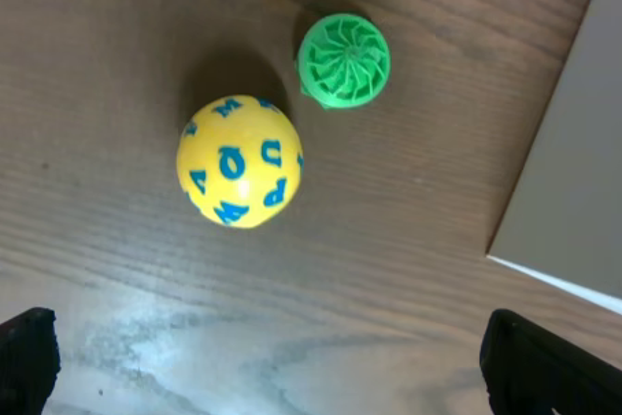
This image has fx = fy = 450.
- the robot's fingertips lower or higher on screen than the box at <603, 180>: lower
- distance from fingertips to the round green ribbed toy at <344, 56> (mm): 179
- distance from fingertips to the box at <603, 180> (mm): 211
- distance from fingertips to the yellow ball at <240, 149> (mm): 115
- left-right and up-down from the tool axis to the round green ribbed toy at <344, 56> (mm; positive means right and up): 44, 25
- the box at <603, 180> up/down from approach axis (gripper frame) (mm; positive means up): -25
